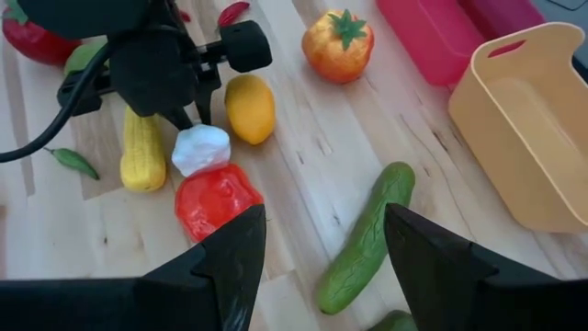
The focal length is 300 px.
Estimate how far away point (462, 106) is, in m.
0.321
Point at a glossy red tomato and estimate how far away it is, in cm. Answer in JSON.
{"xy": [217, 194], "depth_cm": 25.2}
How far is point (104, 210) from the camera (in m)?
0.302
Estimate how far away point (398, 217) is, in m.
0.092
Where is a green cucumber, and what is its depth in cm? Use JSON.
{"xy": [358, 261], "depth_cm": 25.8}
